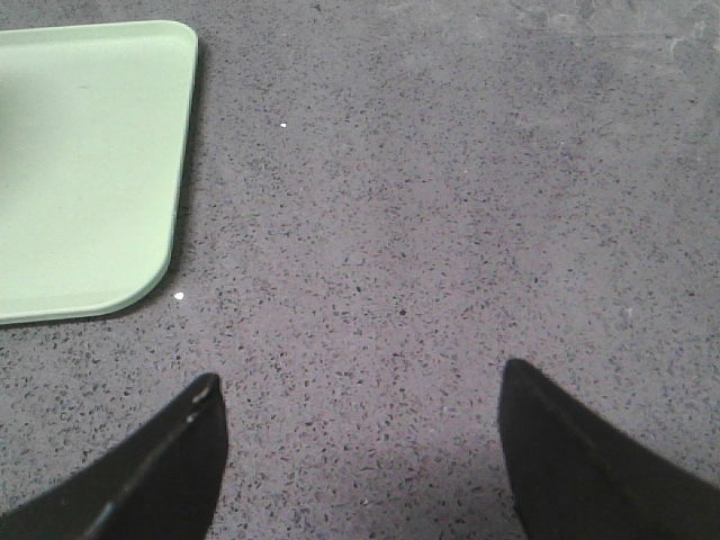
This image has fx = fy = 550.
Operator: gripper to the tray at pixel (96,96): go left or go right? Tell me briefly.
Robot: Left, as far as I can tell.
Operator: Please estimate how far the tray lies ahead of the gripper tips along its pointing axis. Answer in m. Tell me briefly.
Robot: 0.311 metres or so.
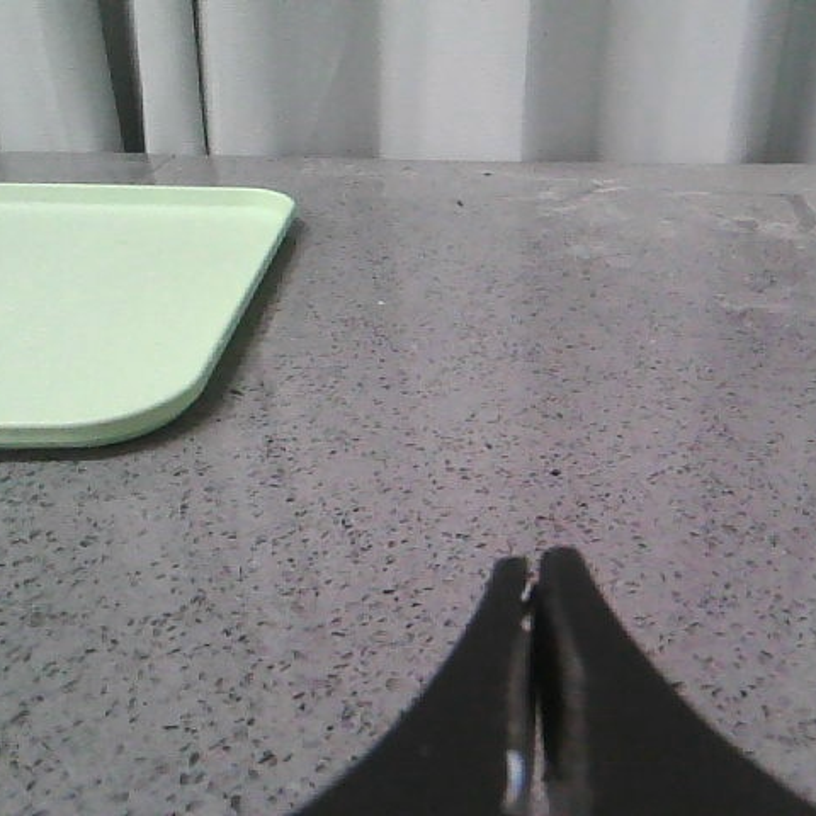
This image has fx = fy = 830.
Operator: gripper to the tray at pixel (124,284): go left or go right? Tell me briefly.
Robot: Left, as far as I can tell.
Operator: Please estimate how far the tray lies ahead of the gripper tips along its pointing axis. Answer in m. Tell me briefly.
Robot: 0.277 metres or so.
